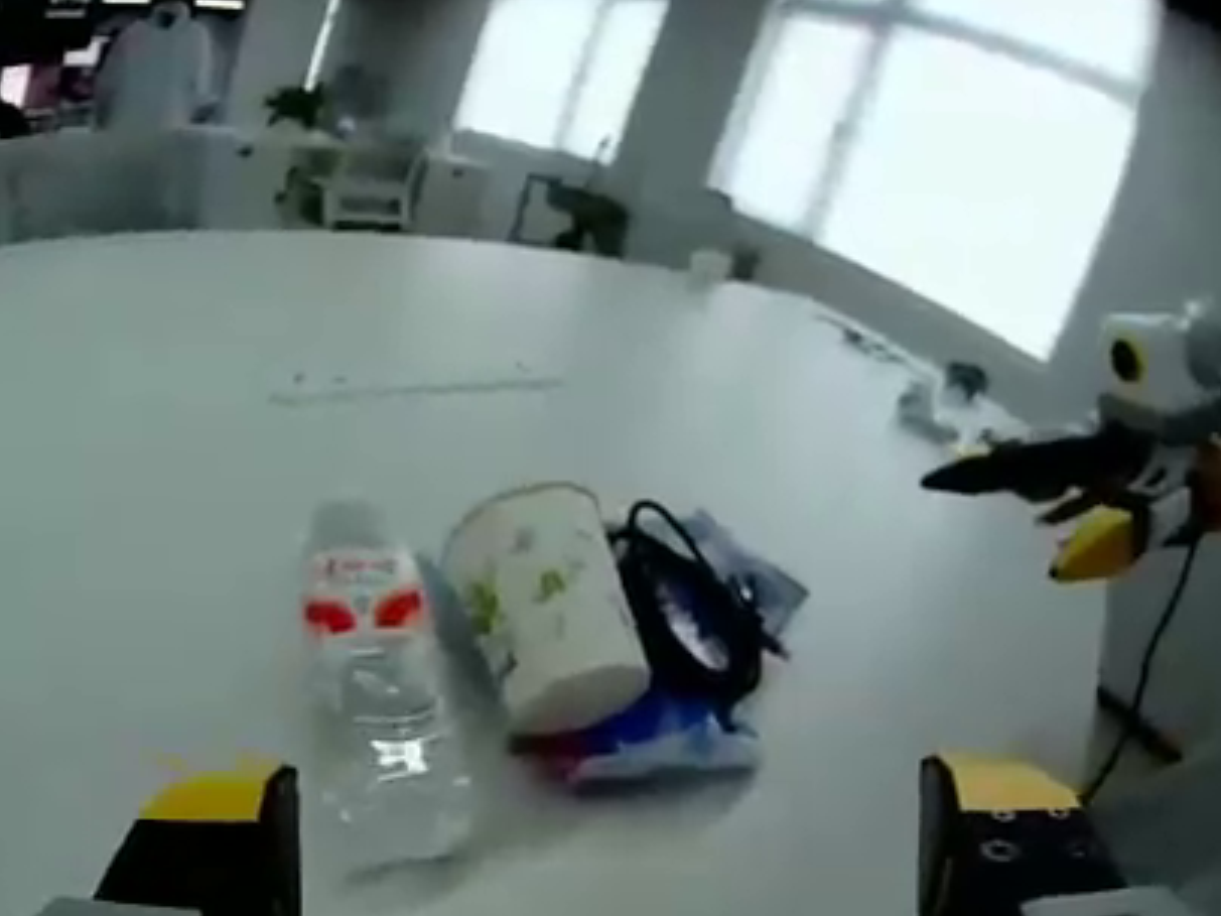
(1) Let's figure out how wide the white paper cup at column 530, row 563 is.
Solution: 55 mm
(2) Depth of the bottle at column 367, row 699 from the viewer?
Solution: 194 mm
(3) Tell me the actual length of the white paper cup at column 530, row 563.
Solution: 91 mm
